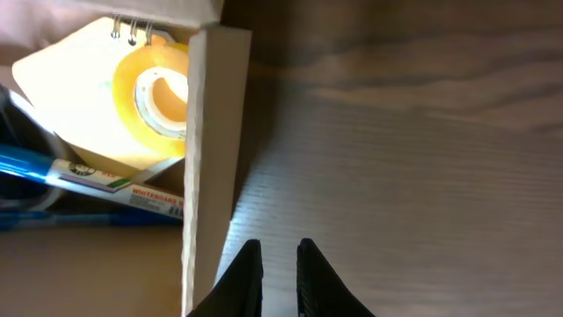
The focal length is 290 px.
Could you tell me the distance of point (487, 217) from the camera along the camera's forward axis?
20.2 centimetres

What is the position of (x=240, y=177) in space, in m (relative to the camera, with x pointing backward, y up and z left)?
(-0.193, -0.014, 0.026)

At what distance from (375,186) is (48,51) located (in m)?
0.21

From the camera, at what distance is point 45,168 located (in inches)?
6.81

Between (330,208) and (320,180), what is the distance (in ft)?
0.08

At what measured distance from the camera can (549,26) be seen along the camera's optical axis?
15.2 centimetres

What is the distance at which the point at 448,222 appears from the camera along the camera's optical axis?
20.4 cm

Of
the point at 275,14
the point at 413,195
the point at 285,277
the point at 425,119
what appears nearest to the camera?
the point at 275,14

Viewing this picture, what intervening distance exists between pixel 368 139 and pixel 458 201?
0.08 m

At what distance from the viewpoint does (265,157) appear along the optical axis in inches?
7.36

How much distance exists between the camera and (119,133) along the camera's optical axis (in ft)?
0.57

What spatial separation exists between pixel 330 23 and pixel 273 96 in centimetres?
5.1

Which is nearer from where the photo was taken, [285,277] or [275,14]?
[275,14]

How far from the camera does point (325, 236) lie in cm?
21.2

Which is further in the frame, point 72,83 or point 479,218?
point 479,218

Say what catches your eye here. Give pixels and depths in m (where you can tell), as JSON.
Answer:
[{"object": "yellow spiral notepad", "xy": [79, 79], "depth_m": 0.164}, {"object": "wall", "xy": [207, 176]}, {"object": "tape roll", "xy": [160, 95], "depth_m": 0.167}]

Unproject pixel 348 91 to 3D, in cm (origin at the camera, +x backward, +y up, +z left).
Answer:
(-16.9, 3.9, -4.1)

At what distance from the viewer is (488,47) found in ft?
0.52
